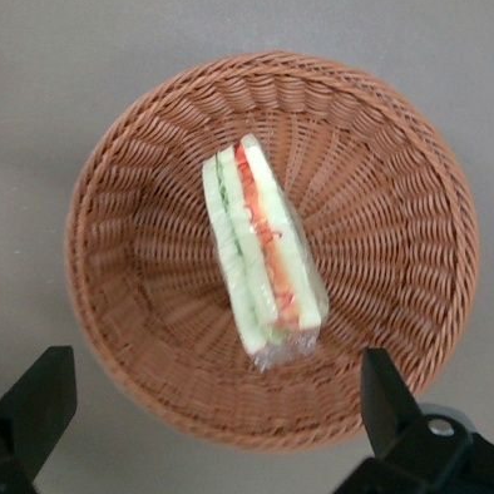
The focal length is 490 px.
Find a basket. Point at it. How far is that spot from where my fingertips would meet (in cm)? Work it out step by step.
Where the fingertips would meet: pixel (221, 355), depth: about 16.3 cm
Basket: pixel (393, 156), depth: about 35.6 cm
Ahead = object depth - fingertip depth = 35.6 - 16.3 = 19.3 cm
Right of the fingertips: about 11.1 cm
Down from the fingertips: about -8.4 cm
Total distance = sqrt(ahead^2 + right^2 + down^2) = sqrt(19.3^2 + 11.1^2 + (-8.4)^2) = 23.8 cm
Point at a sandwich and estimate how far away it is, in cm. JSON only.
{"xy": [261, 250], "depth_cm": 29.2}
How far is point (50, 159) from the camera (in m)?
0.391
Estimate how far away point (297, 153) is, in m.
0.370
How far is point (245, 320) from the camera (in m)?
0.280
